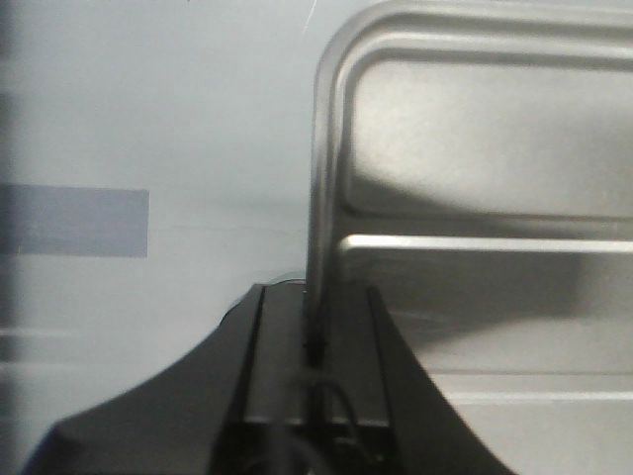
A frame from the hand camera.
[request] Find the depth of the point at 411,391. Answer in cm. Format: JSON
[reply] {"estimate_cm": 7.7}
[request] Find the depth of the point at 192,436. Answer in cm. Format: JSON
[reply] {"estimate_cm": 6.0}
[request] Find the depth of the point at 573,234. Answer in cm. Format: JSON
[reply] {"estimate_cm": 15.1}
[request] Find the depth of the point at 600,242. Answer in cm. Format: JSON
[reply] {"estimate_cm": 14.8}
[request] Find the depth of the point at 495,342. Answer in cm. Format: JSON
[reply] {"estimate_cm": 15.8}
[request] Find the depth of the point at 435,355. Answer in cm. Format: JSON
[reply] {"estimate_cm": 15.2}
